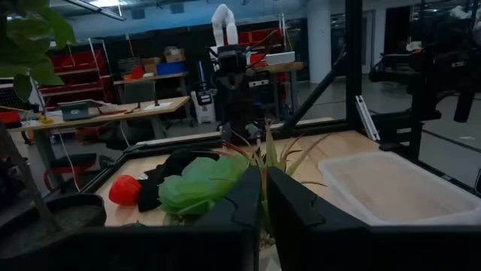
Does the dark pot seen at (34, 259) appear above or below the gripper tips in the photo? Below
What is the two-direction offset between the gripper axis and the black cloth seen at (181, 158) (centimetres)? 13.8 cm to the left and 15.7 cm down
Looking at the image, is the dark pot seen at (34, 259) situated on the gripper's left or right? Left
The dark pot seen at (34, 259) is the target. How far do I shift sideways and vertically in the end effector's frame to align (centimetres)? 22.6 cm to the left and 14.7 cm down
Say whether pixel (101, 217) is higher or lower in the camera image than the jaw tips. Lower
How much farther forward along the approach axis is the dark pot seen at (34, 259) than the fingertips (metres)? Approximately 0.094 m
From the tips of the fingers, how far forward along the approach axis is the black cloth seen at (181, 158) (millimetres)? Approximately 365 mm
